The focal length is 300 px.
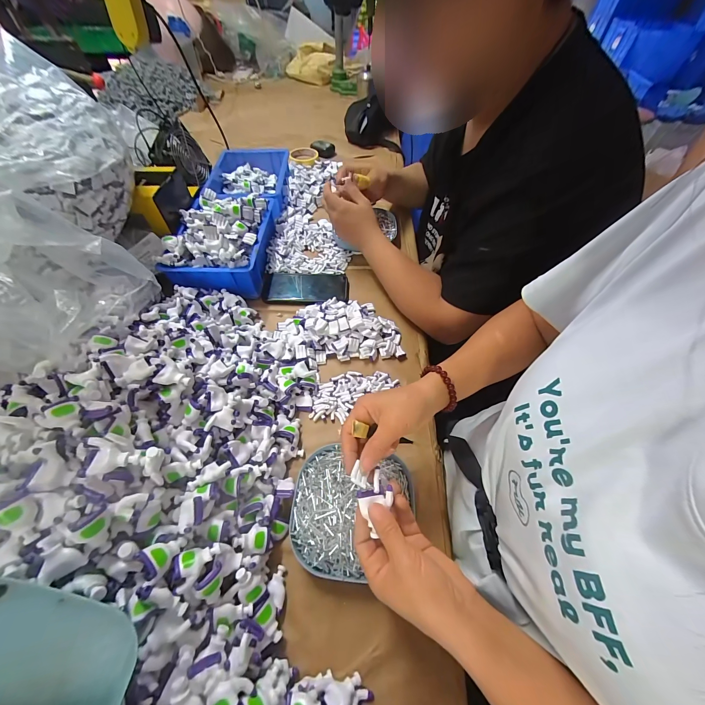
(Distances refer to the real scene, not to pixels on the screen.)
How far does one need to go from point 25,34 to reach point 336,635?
2.085m

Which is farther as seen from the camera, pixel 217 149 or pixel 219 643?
pixel 217 149

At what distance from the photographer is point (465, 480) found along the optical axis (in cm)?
36.5

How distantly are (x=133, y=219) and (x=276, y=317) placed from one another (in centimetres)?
34.6

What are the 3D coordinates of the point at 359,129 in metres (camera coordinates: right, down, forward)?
(0.024, -0.791, 1.053)

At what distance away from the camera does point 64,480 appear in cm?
27.0

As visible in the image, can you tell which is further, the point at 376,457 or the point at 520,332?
the point at 520,332

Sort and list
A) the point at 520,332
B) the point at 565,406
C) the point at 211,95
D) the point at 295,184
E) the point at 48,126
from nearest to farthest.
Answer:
1. the point at 565,406
2. the point at 520,332
3. the point at 48,126
4. the point at 295,184
5. the point at 211,95

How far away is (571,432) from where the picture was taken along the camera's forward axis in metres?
0.201

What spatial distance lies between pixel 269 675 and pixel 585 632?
0.892 feet

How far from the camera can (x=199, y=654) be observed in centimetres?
26.7

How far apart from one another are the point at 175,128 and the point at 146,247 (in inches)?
16.30

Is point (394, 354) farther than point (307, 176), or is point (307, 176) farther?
point (307, 176)

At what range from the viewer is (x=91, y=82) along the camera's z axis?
3.645 feet

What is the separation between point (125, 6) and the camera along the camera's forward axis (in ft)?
2.163

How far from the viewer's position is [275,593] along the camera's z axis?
324 millimetres

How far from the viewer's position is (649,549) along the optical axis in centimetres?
15.5

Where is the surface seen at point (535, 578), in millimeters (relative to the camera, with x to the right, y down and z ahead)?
(135, 167, 219)

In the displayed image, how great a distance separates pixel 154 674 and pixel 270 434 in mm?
229

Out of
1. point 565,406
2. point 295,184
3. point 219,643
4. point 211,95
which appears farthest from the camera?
point 211,95

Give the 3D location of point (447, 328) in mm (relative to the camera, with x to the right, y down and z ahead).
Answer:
(162, -41, 509)

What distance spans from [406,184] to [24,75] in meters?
0.714

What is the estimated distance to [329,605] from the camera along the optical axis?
327mm
